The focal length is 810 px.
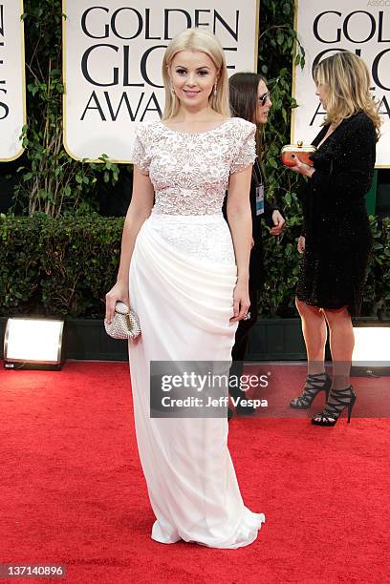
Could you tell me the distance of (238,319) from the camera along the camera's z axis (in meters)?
2.69

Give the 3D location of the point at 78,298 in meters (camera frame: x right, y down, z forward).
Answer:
(-0.77, 0.04, 5.35)

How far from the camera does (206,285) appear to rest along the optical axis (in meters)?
2.62

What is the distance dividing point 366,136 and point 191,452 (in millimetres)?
1868

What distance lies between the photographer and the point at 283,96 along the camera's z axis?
5426 millimetres

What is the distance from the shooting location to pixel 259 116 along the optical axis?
153 inches

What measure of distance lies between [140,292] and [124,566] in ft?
2.89

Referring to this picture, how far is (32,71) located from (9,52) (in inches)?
11.9

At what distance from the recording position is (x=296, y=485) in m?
3.32

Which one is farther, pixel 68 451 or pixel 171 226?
pixel 68 451

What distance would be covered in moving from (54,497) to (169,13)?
3.35 m

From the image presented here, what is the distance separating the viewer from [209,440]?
105 inches

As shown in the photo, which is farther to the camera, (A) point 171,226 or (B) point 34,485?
(B) point 34,485

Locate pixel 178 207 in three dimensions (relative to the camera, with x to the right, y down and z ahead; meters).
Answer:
(-0.05, -0.28, 2.65)

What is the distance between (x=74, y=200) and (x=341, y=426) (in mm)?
2696

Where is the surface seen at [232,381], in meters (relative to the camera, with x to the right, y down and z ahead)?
(0.20, 0.48, 4.38)

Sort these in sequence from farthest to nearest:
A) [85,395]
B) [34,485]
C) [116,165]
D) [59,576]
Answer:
[116,165] → [85,395] → [34,485] → [59,576]

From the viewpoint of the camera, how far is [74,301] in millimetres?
5367

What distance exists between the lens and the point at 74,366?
17.2 feet

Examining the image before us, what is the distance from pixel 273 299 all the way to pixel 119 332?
2.79m

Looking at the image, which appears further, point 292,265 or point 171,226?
point 292,265

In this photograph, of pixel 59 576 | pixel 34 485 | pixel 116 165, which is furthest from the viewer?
pixel 116 165

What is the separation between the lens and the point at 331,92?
3844 millimetres
